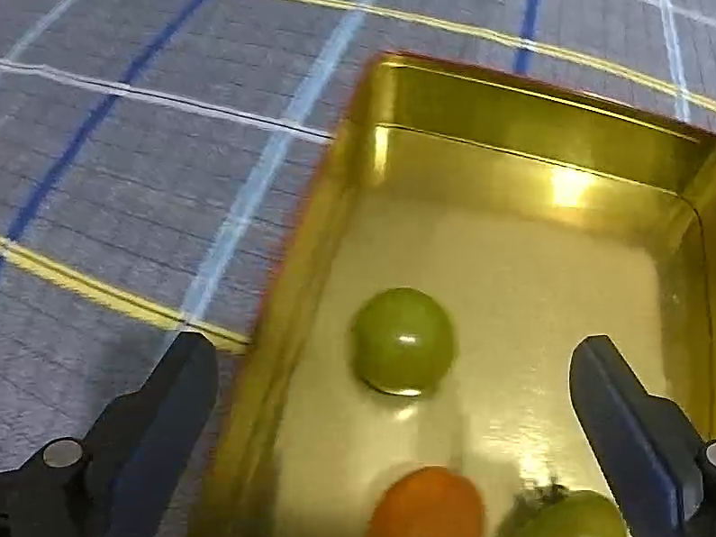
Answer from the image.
the green fruit at pixel (401, 336) width, estimated: 3.4 cm
the green fruit at pixel (401, 336) distance to camera: 17.2 cm
the plaid cloth at pixel (76, 173) depth (from camera): 24.1 cm
dist the green fruit at pixel (401, 336) to the plaid cloth at pixel (76, 173): 18.1 cm
